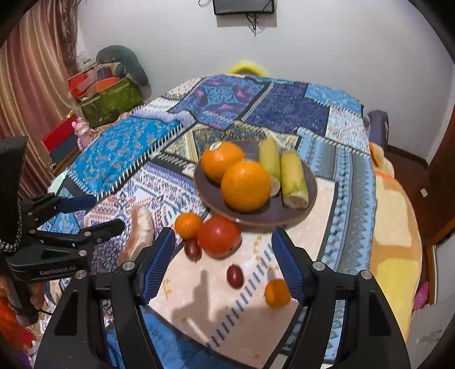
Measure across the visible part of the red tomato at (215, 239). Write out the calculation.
Physical size ≈ 4.8 cm
Edges: (203, 250), (235, 223)
Size in pixels = sqrt((235 - 203)^2 + (250 - 223)^2) = 42 px
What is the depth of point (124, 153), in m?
0.331
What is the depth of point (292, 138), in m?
0.349
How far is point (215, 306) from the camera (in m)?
0.162
